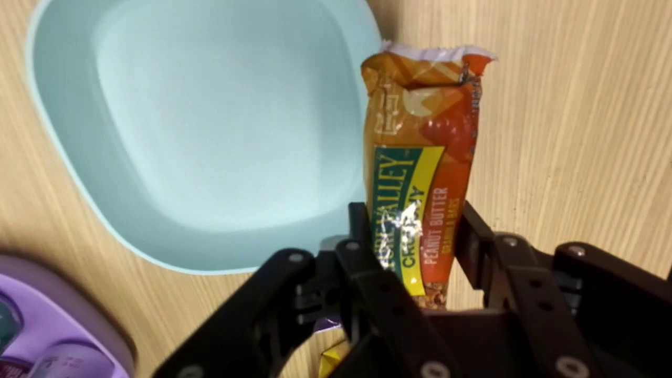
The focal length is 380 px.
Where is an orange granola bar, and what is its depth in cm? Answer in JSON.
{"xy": [420, 132], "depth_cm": 13.1}
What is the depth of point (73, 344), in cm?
30.7
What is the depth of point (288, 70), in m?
0.226
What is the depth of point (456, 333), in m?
0.087
